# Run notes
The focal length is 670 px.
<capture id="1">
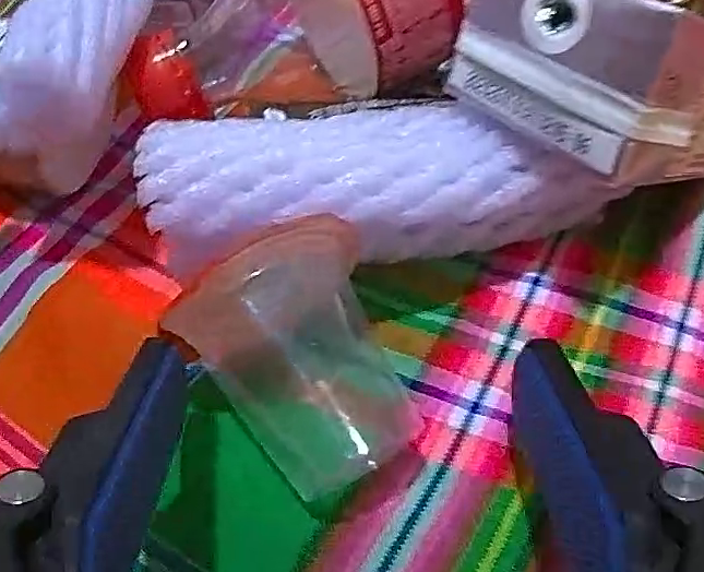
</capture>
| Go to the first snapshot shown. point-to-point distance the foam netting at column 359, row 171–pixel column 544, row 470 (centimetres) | 7 |
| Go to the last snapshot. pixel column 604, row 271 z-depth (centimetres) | 15 |
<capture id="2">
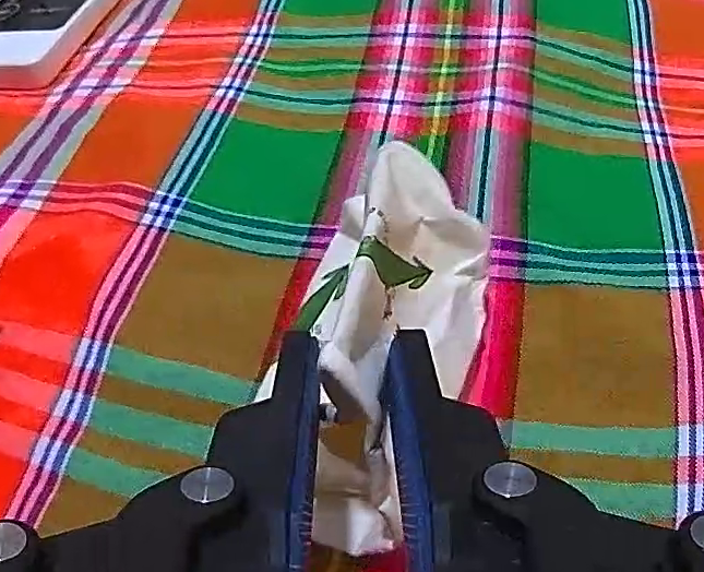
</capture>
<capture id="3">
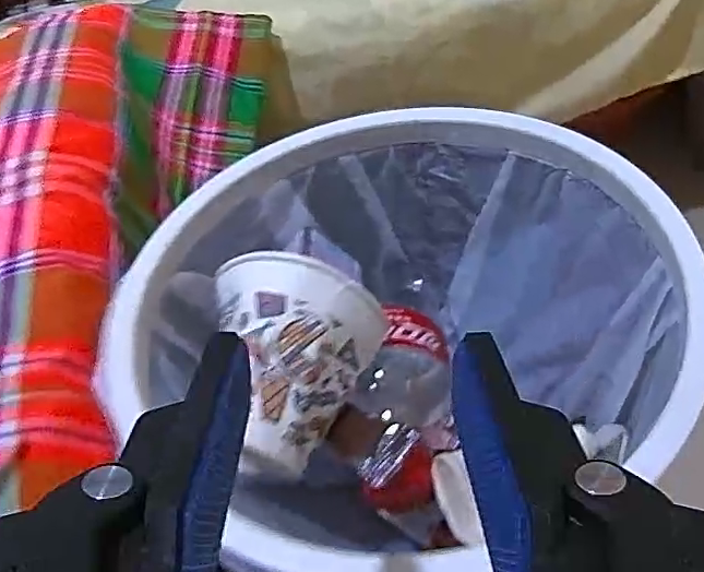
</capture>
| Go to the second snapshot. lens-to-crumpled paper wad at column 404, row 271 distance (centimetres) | 14 |
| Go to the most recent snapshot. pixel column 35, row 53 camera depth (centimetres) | 45 |
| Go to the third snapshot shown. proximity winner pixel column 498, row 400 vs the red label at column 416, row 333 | pixel column 498, row 400 |
